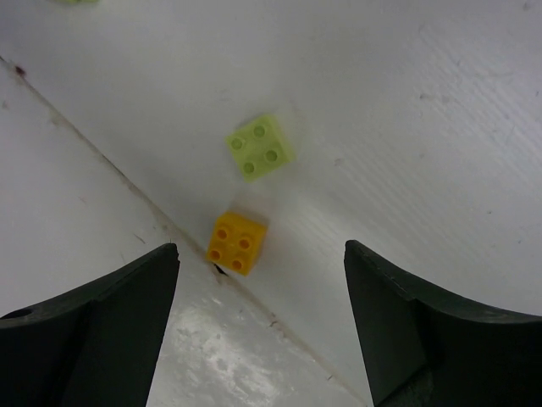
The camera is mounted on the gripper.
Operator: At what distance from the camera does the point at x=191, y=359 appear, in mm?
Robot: 271 mm.
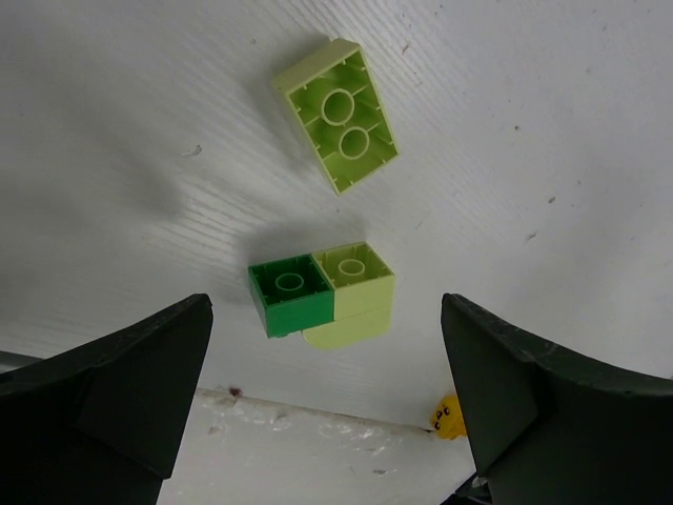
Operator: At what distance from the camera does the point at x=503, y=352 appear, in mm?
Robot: 92 mm.
